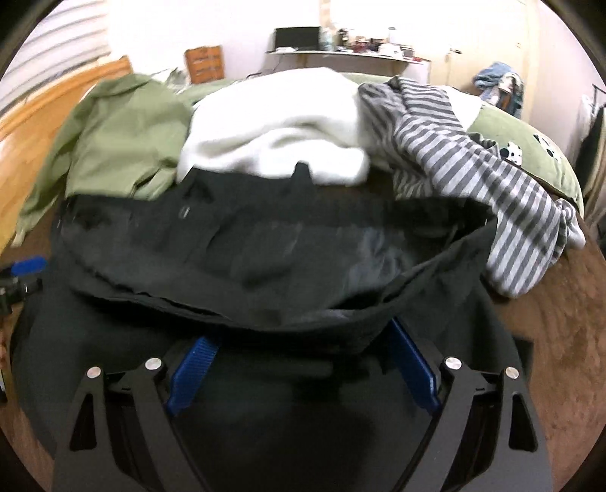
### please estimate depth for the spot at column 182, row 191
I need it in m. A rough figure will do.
Roughly 0.26 meters.

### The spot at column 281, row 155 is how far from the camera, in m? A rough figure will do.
That's 0.33 meters.

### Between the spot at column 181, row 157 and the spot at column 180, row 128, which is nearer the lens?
The spot at column 181, row 157 is in front.

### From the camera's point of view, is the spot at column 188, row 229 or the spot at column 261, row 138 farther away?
Looks like the spot at column 261, row 138.

